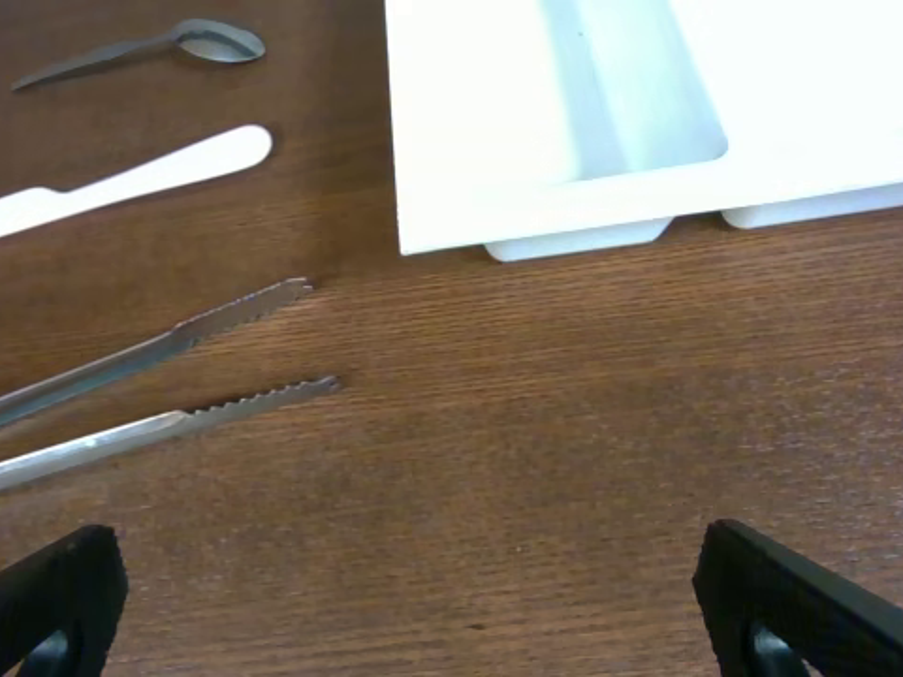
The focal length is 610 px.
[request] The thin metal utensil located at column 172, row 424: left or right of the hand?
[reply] left
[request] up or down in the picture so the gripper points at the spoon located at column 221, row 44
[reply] up
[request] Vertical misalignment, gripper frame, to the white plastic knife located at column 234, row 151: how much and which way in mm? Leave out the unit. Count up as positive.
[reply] 31
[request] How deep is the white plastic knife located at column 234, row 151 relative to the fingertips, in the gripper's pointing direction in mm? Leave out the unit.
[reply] 193
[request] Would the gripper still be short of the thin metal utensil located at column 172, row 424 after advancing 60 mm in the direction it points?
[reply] Yep
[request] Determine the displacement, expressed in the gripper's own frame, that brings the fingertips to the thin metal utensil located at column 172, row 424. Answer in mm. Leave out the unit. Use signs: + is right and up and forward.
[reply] [-80, -42, 99]
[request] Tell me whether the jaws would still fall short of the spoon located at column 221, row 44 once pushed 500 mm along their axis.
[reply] Nope
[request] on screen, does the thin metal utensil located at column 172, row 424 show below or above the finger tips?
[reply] Above
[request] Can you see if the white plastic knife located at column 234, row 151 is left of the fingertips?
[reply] Yep
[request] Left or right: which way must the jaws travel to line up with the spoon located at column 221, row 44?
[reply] left
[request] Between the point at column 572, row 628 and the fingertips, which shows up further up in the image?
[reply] The fingertips
